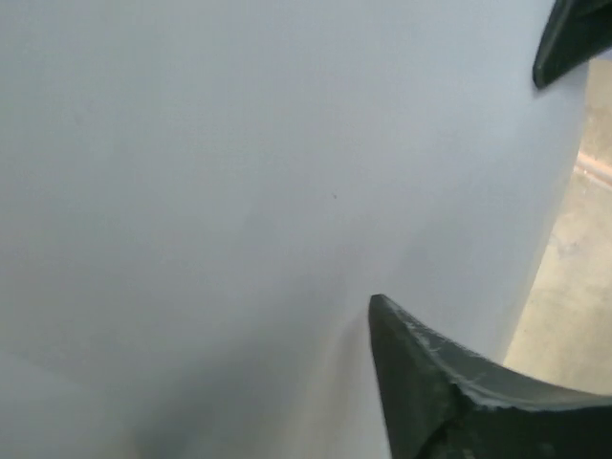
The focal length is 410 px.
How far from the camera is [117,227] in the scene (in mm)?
85

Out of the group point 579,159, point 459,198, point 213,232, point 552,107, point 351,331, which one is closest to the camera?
point 213,232

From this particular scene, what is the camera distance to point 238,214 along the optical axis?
0.346 ft

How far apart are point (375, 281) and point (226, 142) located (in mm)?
74

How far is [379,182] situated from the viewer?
0.14 meters

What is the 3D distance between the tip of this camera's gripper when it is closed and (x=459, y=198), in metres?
0.09

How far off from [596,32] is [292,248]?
0.21 m

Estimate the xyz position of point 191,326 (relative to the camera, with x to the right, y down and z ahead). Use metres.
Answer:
(-0.028, 0.023, 0.099)

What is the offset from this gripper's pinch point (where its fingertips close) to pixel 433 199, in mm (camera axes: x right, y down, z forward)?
(59, -38, 13)

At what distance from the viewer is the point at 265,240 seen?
0.11 metres

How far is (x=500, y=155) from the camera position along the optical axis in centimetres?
19.1

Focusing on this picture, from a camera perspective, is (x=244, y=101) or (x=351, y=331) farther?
(x=351, y=331)

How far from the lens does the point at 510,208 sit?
8.00 inches

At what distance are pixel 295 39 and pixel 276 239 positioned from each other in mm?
55

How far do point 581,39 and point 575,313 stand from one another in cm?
35.7

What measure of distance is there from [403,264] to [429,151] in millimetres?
44

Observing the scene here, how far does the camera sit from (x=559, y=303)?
0.48m

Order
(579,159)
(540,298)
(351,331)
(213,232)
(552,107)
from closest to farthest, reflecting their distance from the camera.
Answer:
(213,232) < (351,331) < (552,107) < (540,298) < (579,159)

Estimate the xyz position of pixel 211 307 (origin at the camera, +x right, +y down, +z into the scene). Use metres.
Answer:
(-0.024, 0.019, 0.102)

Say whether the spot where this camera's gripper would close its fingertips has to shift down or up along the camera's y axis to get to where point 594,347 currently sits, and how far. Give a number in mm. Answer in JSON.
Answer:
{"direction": "down", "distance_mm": 101}

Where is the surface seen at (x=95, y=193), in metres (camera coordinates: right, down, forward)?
(-0.042, -0.007, 0.081)

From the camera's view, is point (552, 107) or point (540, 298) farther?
point (540, 298)

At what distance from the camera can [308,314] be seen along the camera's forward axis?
0.413ft

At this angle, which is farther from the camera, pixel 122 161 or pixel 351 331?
pixel 351 331

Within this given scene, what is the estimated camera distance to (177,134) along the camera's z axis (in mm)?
92

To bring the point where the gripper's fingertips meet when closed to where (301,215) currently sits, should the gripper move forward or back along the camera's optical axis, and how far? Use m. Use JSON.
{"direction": "back", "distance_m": 0.028}

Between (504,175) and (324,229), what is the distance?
114 mm
